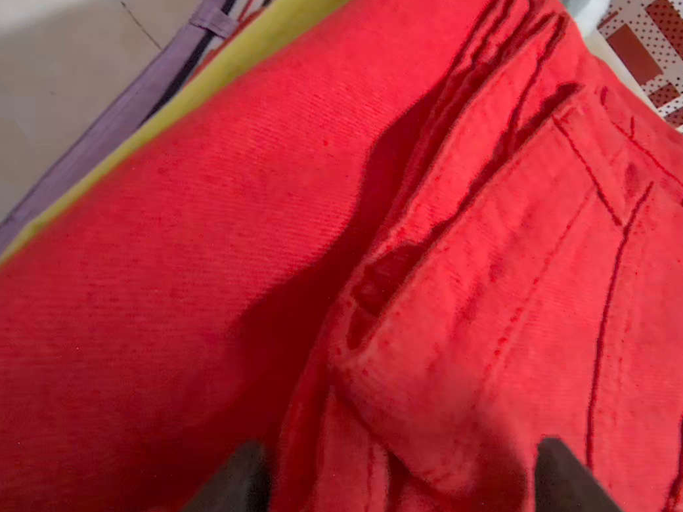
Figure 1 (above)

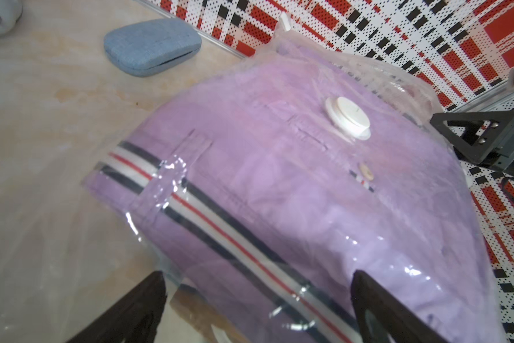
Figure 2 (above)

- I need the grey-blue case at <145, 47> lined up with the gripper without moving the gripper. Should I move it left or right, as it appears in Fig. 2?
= right
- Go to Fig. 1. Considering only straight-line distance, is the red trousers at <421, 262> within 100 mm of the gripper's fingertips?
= yep
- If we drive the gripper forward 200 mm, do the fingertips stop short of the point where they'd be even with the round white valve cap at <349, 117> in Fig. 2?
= nope
